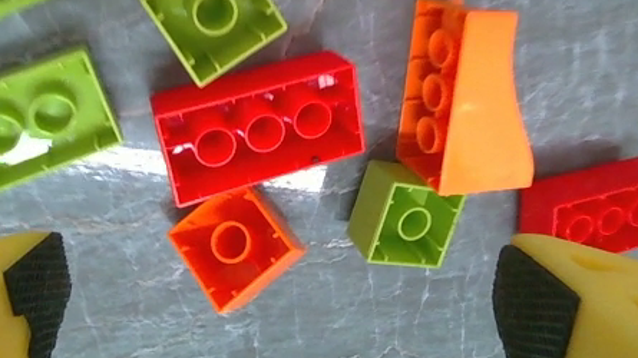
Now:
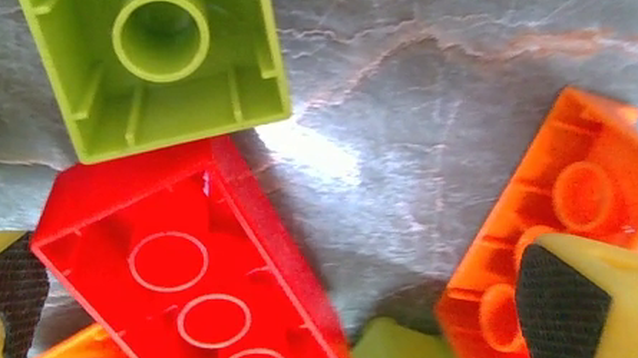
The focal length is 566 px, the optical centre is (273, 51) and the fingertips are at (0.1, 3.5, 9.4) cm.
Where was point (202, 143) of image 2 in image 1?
[251, 59]
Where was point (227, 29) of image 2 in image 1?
[240, 3]
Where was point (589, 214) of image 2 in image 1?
[445, 56]
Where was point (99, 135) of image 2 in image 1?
[201, 70]
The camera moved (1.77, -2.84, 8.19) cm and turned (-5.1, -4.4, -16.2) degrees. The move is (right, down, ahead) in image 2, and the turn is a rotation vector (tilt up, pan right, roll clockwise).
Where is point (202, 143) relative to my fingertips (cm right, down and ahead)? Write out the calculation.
Same point in image 1: (251, 59)
Lens distortion: small
Corrected for the turn = (251, 59) rotated by (5.1, 4.4, 16.2) degrees = (300, 9)
Parallax in y = 9 - 143 = -134 px
Pixels from centre = 9 - 51 = -42 px
Depth = (focal length * move down - pixels from centre * move ahead) / parallax = (566 * (-2.84) - (-42) * 8.19) / (-134) = (-1607.44 - (-343.98)) / (-134) = -1263.46 / (-134) = 9.4 cm
Right of the camera = (x - centre x) * depth / focal length = (202 - 273) * 9.4 / 566 = -1.2 cm
Down from the camera = (y - centre y) * depth / focal length = (143 - 51) * 9.4 / 566 = 1.5 cm
Offset = (right, down, depth) - fingertips = (-1.2, 1.5, 9.4) - (0.1, 3.5, 9.4) = (-1.3, -2.0, 0.0) cm
Between the fingers? maybe
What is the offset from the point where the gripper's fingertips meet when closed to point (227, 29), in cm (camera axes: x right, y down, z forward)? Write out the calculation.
Same point in image 1: (240, 3)
Lens distortion: small
Corrected for the turn = (240, 3) rotated by (5.1, 4.4, 16.2) degrees = (305, -49)
Parallax in x = 305 - 227 = 78 px
Pixels from centre = 305 - 273 = 32 px
Depth = (focal length * move right - pixels from centre * move ahead) / parallax = (566 * 1.77 - 32 * 8.19) / 78 = (1001.82 - 262.08) / 78 = 739.74 / 78 = 9.5 cm
Right of the camera = (x - centre x) * depth / focal length = (227 - 273) * 9.5 / 566 = -0.8 cm
Down from the camera = (y - centre y) * depth / focal length = (29 - 51) * 9.5 / 566 = -0.4 cm
Offset = (right, down, depth) - fingertips = (-0.8, -0.4, 9.5) - (0.1, 3.5, 9.4) = (-0.9, -3.9, 0.1) cm
Between the fingers? no
